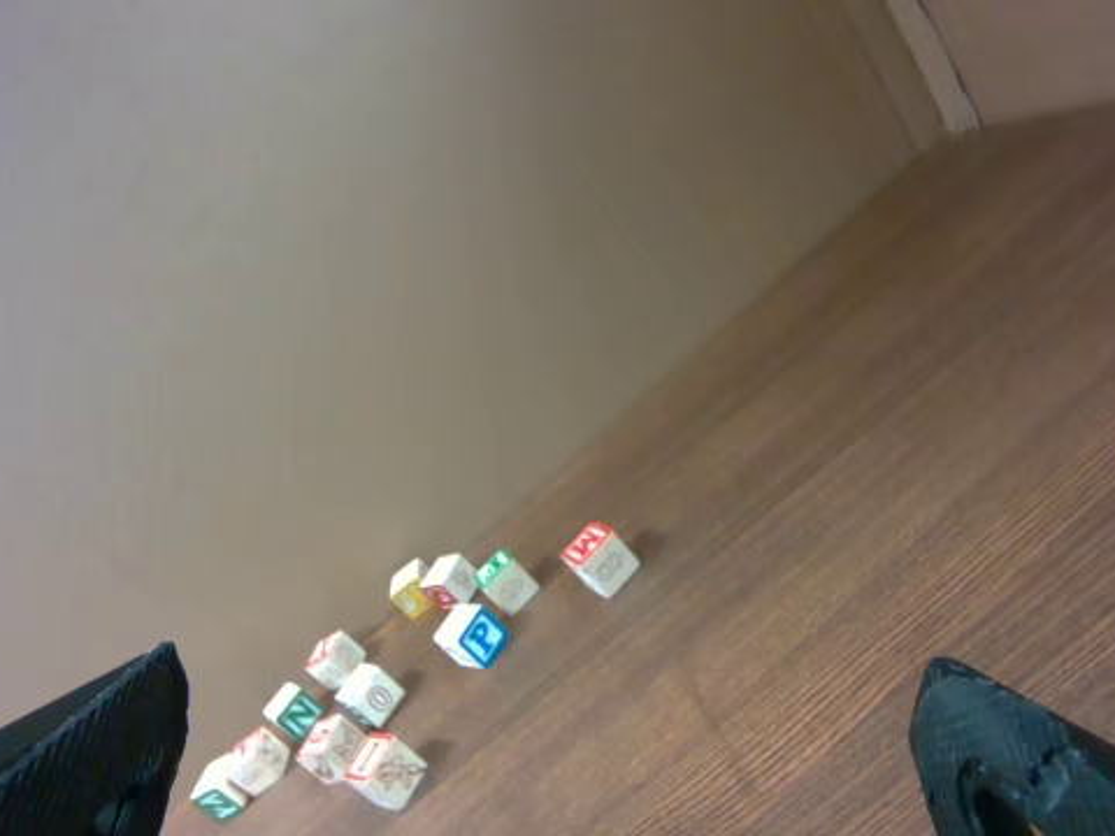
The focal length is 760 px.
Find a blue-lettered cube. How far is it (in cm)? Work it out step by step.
Location: (472, 635)
Opposite edges: (446, 618), (498, 652)
Apparent size = √((498 - 446)² + (652 - 618)²) = 62 px
Physical size ≈ 4.1 cm
Depth = focal length · physical size / apparent size = 760 · 4.1 / 62 = 50.3 cm
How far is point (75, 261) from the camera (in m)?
0.52
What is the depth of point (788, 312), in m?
0.60
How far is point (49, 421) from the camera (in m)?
0.54
